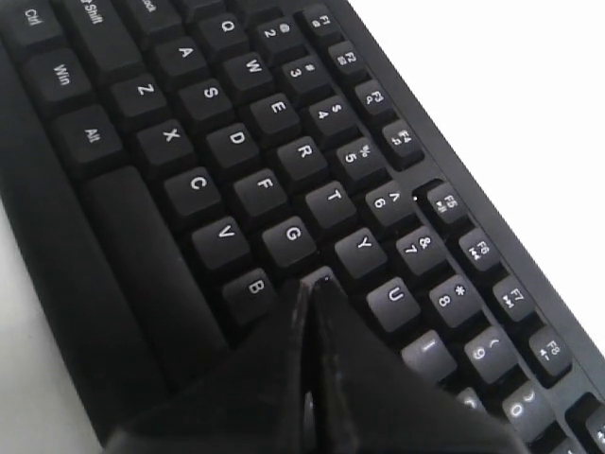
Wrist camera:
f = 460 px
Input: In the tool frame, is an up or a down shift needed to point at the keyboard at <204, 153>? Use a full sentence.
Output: For pointing at the keyboard at <204, 153>, the required vertical shift in gripper coordinates is up.
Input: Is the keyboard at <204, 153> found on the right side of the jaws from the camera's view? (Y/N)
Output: N
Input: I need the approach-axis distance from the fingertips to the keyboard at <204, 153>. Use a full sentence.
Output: Along the gripper's pointing direction, the keyboard at <204, 153> lies ahead of the fingertips by 4.9 cm.
